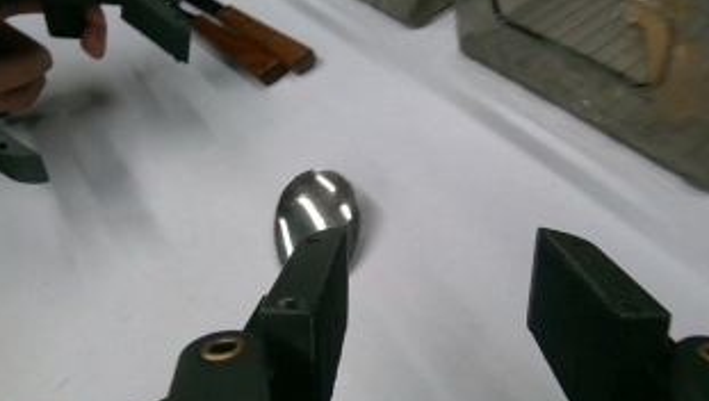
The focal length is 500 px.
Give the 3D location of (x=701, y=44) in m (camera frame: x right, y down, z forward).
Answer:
(0.107, -0.048, 0.147)

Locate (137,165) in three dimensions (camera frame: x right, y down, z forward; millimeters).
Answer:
(-114, -18, 272)

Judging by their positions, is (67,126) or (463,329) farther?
(67,126)

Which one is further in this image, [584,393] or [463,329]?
[463,329]

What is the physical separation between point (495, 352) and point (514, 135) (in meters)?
0.10

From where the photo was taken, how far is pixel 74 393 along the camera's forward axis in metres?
0.19

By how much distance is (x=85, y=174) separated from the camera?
0.28 meters

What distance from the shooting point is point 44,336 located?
21.3cm

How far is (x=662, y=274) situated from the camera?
160mm

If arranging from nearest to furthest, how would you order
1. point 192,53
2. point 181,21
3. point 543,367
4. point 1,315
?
point 543,367 < point 1,315 < point 181,21 < point 192,53

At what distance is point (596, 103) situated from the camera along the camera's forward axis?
0.20m

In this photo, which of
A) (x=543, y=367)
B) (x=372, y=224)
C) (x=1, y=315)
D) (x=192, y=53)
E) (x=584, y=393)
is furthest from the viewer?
(x=192, y=53)

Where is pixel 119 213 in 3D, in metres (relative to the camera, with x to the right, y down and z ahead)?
(-0.114, 0.007, 0.251)

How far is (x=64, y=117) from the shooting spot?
1.050 feet

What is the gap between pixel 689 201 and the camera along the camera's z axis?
17.5 cm

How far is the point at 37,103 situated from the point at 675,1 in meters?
0.36

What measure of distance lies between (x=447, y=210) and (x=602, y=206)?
0.06 meters

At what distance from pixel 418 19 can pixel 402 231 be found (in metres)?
0.14

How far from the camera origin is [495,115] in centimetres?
22.9

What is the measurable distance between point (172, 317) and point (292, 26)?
203 millimetres

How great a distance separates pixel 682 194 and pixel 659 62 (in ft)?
0.17

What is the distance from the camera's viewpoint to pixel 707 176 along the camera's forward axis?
17.2cm
